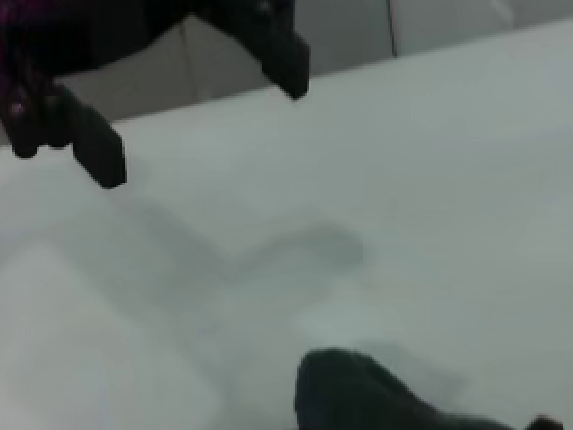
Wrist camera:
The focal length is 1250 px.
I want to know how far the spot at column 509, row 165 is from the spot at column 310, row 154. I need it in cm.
The distance separating the spot at column 509, row 165 and the spot at column 310, row 154 is roughly 11.4 cm.

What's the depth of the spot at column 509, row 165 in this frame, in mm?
Measured from the camera, the spot at column 509, row 165 is 658 mm away.

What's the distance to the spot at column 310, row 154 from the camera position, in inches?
Measured from the camera, the spot at column 310, row 154 is 27.7 in away.

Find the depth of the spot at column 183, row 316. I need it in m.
From where the picture was taken, the spot at column 183, row 316 is about 0.582 m away.

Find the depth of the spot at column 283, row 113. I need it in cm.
The spot at column 283, row 113 is at a depth of 75.4 cm.

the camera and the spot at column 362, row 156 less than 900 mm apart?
Yes

